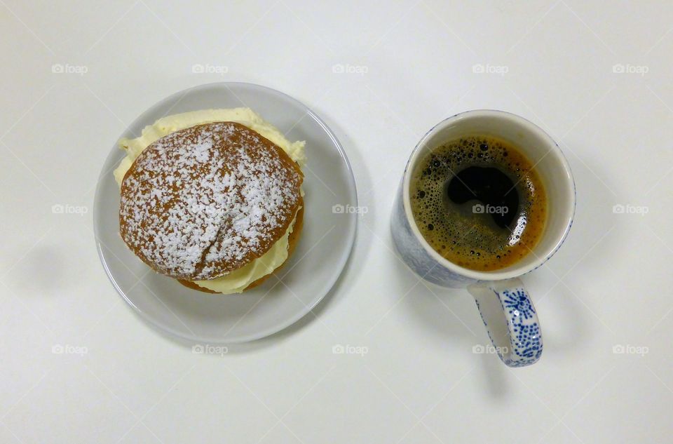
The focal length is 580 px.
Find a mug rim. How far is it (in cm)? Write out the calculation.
Pixel: (495, 272)
Edge pixels: (478, 109), (499, 279)
Apparent size = sqrt((499 - 478)^2 + (279 - 109)^2) = 171 px
True size ≈ 8.1 cm
Depth = focal length * true size / apparent size = 580 * 8.1 / 171 = 27.5 cm
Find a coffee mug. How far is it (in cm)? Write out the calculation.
Pixel: (500, 283)
Edge pixels: (486, 110), (507, 365)
Apparent size = sqrt((507 - 486)^2 + (365 - 110)^2) = 256 px
True size ≈ 12.4 cm
Depth = focal length * true size / apparent size = 580 * 12.4 / 256 = 28.1 cm
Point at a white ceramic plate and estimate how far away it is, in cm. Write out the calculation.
Pixel: (295, 273)
Edge pixels: (148, 320), (335, 137)
Apparent size = sqrt((335 - 148)^2 + (320 - 137)^2) = 262 px
True size ≈ 15.7 cm
Depth = focal length * true size / apparent size = 580 * 15.7 / 262 = 34.8 cm
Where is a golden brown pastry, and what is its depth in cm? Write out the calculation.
Pixel: (209, 200)
Edge pixels: (120, 226), (301, 175)
Apparent size = sqrt((301 - 120)^2 + (226 - 175)^2) = 188 px
True size ≈ 9.7 cm
Depth = focal length * true size / apparent size = 580 * 9.7 / 188 = 29.9 cm
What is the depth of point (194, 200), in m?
0.29
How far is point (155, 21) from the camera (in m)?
0.38
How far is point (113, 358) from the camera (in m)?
0.36
